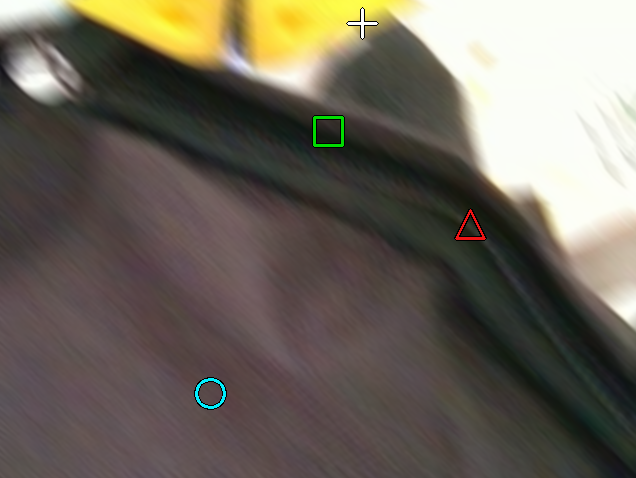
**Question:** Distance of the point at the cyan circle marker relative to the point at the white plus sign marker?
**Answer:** 9.7 cm

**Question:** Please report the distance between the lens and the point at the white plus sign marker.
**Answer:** 8.3 cm

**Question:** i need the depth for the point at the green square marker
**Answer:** 12.2 cm

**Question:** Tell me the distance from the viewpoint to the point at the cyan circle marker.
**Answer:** 15.9 cm

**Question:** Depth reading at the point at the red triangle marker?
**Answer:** 11.8 cm

